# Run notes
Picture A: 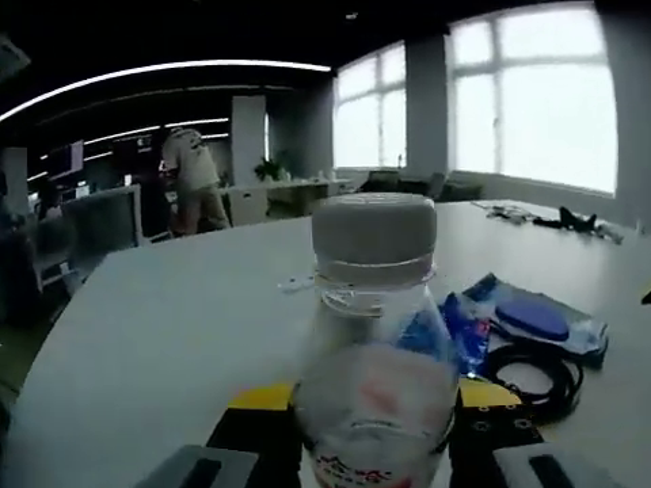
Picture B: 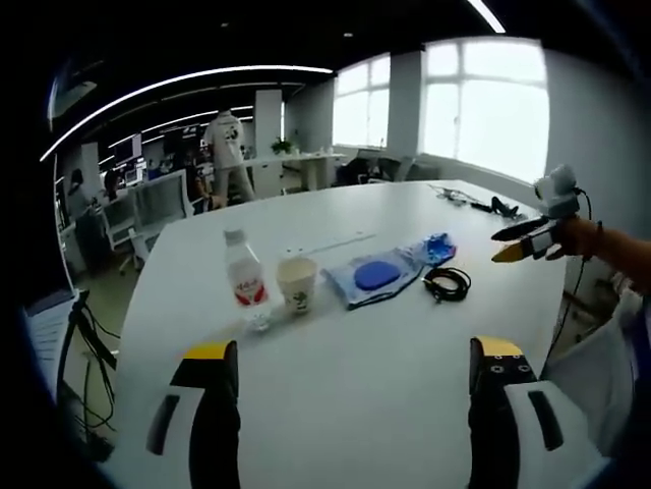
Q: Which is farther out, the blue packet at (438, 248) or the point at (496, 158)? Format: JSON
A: {"answer": "point at (496, 158)"}
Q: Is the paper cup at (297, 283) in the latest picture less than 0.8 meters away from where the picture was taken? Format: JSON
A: {"answer": true}
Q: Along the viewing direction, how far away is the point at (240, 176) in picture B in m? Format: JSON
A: {"answer_m": 2.30}
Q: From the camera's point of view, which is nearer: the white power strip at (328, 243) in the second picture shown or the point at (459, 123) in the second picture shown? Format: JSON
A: {"answer": "white power strip at (328, 243) in the second picture shown"}
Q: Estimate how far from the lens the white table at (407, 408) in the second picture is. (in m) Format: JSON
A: {"answer_m": 0.22}
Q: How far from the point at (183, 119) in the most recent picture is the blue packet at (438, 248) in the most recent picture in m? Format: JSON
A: {"answer_m": 6.54}
